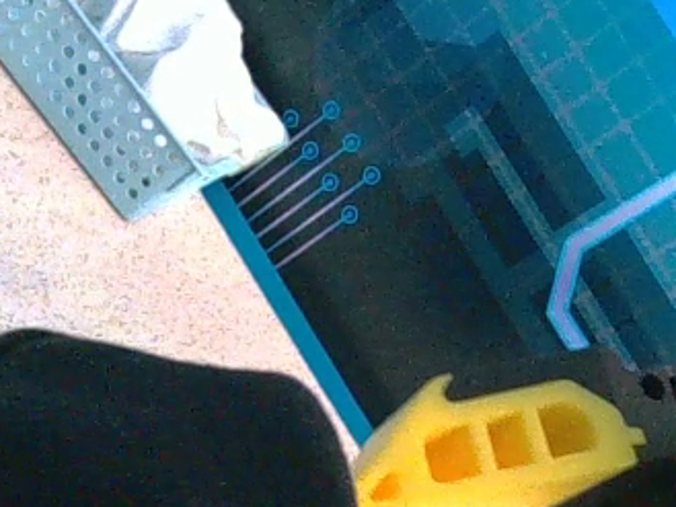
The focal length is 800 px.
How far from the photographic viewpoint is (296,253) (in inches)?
31.51

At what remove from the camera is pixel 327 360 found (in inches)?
31.05

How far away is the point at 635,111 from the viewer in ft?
2.200

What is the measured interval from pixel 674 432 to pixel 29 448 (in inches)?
4.91

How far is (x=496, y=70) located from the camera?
71.4cm

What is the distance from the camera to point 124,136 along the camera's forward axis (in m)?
0.605

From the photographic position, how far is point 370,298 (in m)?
0.774

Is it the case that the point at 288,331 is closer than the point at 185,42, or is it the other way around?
the point at 185,42

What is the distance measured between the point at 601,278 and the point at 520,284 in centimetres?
7.0

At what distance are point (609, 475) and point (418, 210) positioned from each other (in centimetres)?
60.3

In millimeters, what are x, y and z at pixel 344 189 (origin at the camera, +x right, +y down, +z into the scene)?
(6, -59, 776)

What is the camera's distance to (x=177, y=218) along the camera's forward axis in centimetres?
69.8

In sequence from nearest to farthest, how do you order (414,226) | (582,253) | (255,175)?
(582,253)
(414,226)
(255,175)

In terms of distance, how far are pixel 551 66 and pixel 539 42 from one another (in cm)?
2.4

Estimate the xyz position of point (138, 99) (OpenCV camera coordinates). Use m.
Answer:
(-0.142, -0.109, 0.592)

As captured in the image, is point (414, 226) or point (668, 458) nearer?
point (668, 458)

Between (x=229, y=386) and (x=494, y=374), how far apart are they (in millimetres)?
77

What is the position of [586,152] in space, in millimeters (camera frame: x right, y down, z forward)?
(212, -85, 689)

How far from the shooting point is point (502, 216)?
0.720m

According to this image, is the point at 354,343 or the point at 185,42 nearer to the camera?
the point at 185,42

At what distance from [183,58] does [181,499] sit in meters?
0.579

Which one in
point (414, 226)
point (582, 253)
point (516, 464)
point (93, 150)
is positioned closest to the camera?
point (516, 464)

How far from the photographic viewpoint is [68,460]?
0.300ft
